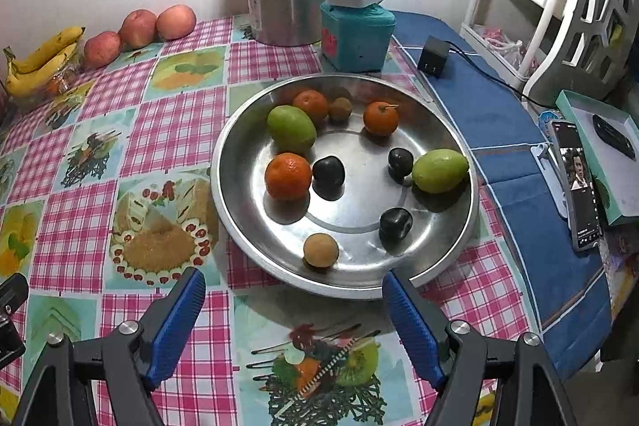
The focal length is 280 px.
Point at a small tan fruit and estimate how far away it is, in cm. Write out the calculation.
Pixel: (321, 252)
Opposite edges: (303, 250), (339, 250)
Apparent size = 339 - 303 = 36 px
Physical size ≈ 2.6 cm
Depth = focal length × physical size / apparent size = 280 × 2.6 / 36 = 20.2 cm
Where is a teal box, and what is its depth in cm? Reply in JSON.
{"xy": [356, 35], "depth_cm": 27.6}
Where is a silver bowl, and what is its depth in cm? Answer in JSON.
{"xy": [269, 230], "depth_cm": 22.5}
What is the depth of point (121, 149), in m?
0.279
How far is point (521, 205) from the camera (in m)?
0.228
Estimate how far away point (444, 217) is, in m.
0.214
